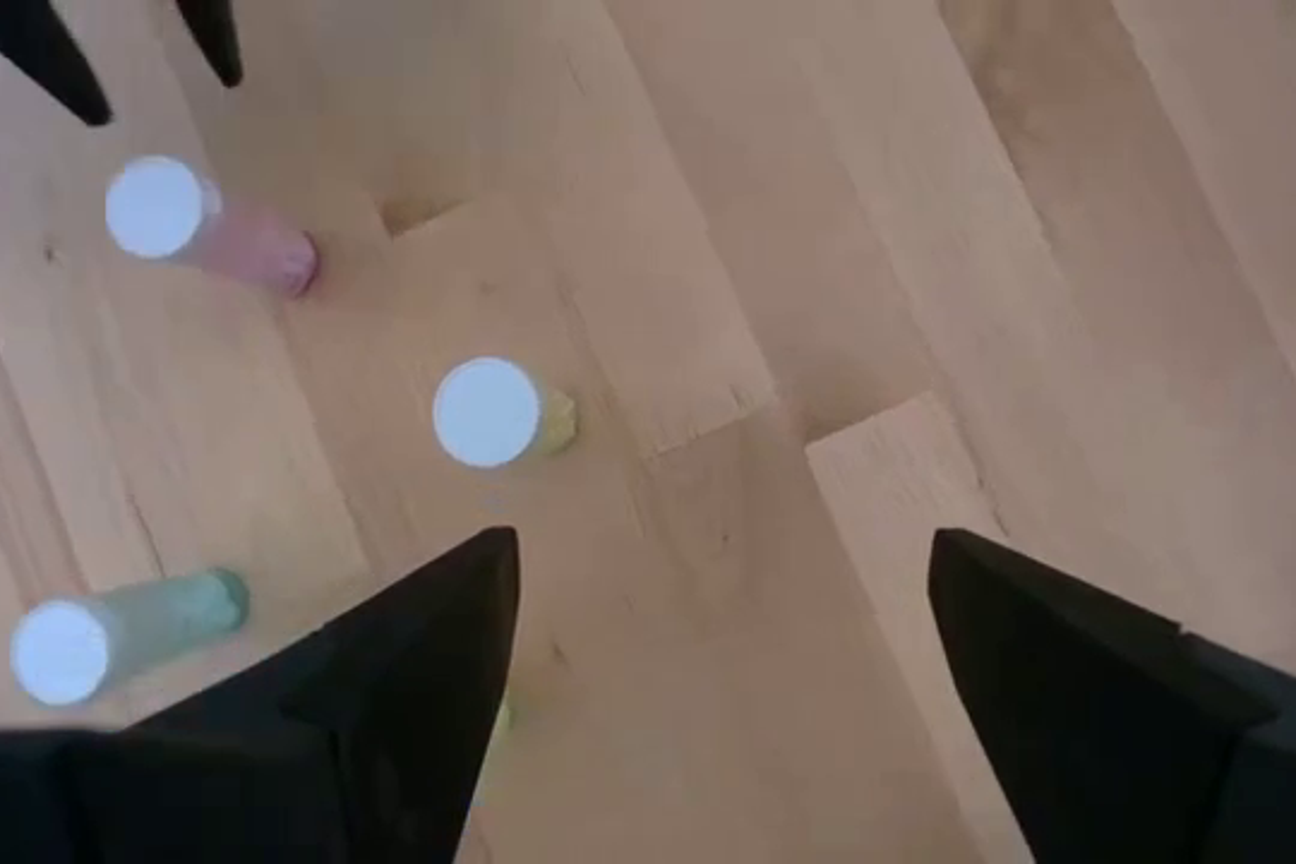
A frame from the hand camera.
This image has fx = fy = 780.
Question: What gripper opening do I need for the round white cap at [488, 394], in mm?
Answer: 25

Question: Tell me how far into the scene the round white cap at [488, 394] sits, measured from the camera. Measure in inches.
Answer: 7.3

